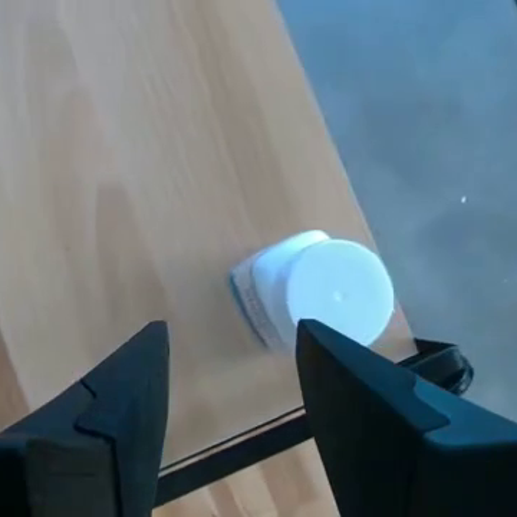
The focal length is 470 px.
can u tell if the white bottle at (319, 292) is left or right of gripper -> Right.
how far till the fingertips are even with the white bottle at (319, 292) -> Around 0.048 metres.
